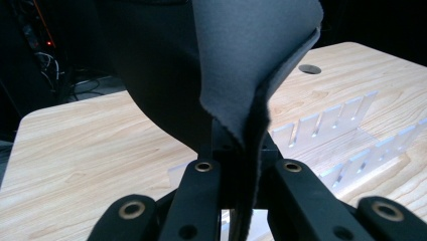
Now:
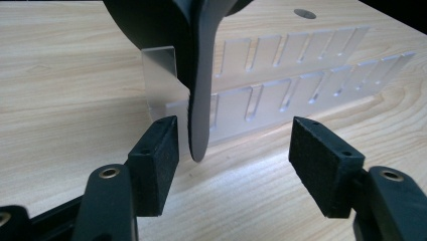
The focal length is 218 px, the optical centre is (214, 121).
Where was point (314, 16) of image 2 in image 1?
[319, 70]
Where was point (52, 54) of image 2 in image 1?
[86, 158]
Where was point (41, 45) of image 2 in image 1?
[76, 150]
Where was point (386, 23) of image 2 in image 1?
[392, 65]
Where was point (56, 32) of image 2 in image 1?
[88, 133]
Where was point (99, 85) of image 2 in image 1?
[129, 188]
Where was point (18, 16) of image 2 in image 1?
[56, 122]
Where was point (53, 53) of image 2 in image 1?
[86, 157]
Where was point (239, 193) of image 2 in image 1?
out of view
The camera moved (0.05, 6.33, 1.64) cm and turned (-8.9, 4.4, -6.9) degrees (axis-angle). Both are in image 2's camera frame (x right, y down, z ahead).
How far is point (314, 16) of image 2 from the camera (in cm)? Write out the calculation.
Same point in image 1: (319, 70)
Lens distortion: small
Without the rotation = (319, 70) rotated by (8.9, -4.4, 6.9) degrees = (311, 48)
Parallax in y = 48 - 16 = 32 px
Pixels from centre = 48 - 121 = -73 px
Depth = (focal length * move down - pixels from centre * move ahead) / parallax = (218 * 6.33 - (-73) * 1.64) / 32 = (1379.94 - (-119.72)) / 32 = 1499.66 / 32 = 46.9 cm
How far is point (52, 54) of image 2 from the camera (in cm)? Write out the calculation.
Same point in image 1: (86, 158)
Lens distortion: small
Without the rotation = (86, 158) rotated by (8.9, -4.4, 6.9) degrees = (62, 108)
Parallax in y = 108 - 54 = 54 px
Pixels from centre = 108 - 121 = -13 px
Depth = (focal length * move down - pixels from centre * move ahead) / parallax = (218 * 6.33 - (-13) * 1.64) / 54 = (1379.94 - (-21.32)) / 54 = 1401.26 / 54 = 25.9 cm
